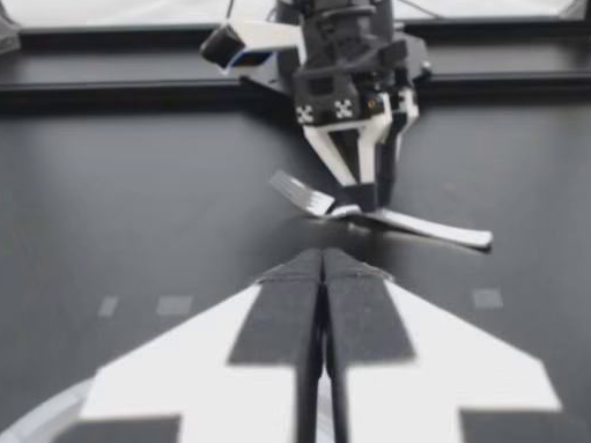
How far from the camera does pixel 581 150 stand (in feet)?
2.088

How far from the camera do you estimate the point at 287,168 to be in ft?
2.109

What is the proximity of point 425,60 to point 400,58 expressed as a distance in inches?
11.05

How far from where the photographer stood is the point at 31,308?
1.679ft

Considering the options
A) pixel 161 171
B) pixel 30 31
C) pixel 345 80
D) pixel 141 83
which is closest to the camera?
pixel 345 80

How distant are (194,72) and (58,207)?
10.72 inches

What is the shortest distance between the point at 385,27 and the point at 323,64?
0.258m

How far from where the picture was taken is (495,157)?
63.5 cm

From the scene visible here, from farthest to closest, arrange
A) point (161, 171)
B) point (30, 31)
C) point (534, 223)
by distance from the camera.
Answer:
1. point (30, 31)
2. point (161, 171)
3. point (534, 223)

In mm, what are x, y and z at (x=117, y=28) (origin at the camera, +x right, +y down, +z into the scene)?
(-215, -234, 907)

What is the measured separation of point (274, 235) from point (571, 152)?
0.907 ft

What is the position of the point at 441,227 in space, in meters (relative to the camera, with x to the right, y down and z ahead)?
(0.110, 0.004, 0.552)

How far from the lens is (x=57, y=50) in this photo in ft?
2.955

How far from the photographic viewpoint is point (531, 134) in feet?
2.178

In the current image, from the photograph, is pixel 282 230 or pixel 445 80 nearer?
pixel 282 230

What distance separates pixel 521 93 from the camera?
28.86 inches

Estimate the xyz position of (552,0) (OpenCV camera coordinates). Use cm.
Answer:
(33.0, -28.5, 94.0)

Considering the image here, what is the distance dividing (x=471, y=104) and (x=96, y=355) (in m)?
0.437

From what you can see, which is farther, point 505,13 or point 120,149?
point 505,13

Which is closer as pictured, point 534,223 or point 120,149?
point 534,223

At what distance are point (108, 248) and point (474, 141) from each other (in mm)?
330

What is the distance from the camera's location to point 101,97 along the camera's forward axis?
770mm

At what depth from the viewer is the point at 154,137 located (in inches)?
27.79
